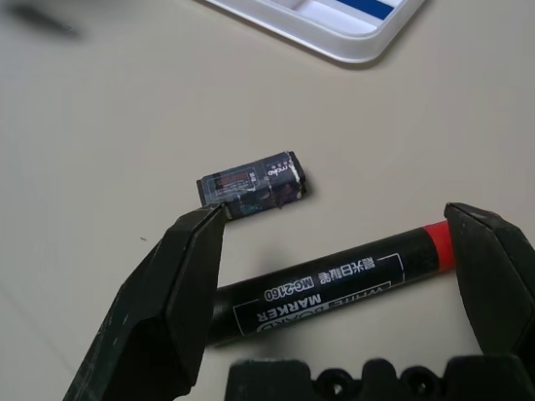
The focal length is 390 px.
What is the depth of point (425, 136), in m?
0.180
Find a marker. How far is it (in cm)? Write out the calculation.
Location: (326, 288)
Edge pixels: (319, 258), (334, 308)
Size in the image = sqrt((334 - 319)^2 + (308 - 258)^2) = 52 px
Actual size ≈ 1.8 cm
Distance from the camera = focal length * actual size / size in the image = 390 * 1.8 / 52 = 13.5 cm
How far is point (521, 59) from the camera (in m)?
0.203
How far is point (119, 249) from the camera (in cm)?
15.5
